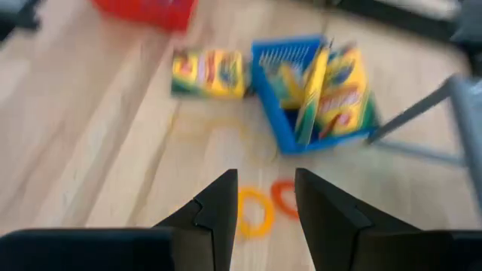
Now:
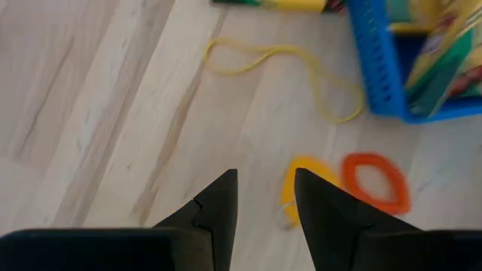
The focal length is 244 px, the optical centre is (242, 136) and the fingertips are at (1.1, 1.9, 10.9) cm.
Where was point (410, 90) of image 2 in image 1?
[296, 133]
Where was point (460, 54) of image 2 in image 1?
[311, 112]
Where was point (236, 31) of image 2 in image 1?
[189, 113]
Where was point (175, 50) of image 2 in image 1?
[146, 126]
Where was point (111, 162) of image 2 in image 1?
[95, 209]
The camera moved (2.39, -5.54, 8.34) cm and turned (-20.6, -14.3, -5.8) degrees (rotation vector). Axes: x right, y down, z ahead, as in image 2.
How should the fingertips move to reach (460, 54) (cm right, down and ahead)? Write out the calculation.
In image 1: (311, 112)
Lens distortion: small
Corrected for the turn = (311, 112) rotated by (20.6, 14.3, 5.8) degrees = (404, 19)
Shift in x = 404 - 460 = -56 px
Pixels from centre = 404 - 242 = 162 px
Depth = (focal length × move right - pixels from centre × move ahead) / shift = (244 × 2.39 - 162 × 8.34) / (-56) = (583.16 - 1351.08) / (-56) = -767.92 / (-56) = 13.7 cm
Right of the camera ≈ 12.4 cm
Down from the camera ≈ -4.6 cm
Offset = (right, down, depth) - fingertips = (12.4, -4.6, 13.7) - (1.1, 1.9, 10.9) = (11.3, -6.5, 2.8) cm
If I closed now, would that point be between the fingertips? no
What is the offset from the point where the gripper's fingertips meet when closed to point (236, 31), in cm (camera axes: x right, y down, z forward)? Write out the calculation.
In image 1: (189, 113)
Lens distortion: small
Corrected for the turn = (189, 113) rotated by (20.6, 14.3, 5.8) degrees = (257, 16)
Shift in x = 257 - 236 = 21 px
Pixels from centre = 257 - 242 = 15 px
Depth = (focal length × move right - pixels from centre × move ahead) / shift = (244 × 2.39 - 15 × 8.34) / 21 = (583.16 - 125.1) / 21 = 458.06 / 21 = 21.8 cm
Right of the camera = (x - centre x) × depth / focal length = (236 - 242) × 21.8 / 244 = -0.5 cm
Down from the camera = (y - centre y) × depth / focal length = (31 - 136) × 21.8 / 244 = -9.4 cm
Offset = (right, down, depth) - fingertips = (-0.5, -9.4, 21.8) - (1.1, 1.9, 10.9) = (-1.6, -11.3, 10.9) cm
If I closed now, would that point be between the fingertips? no
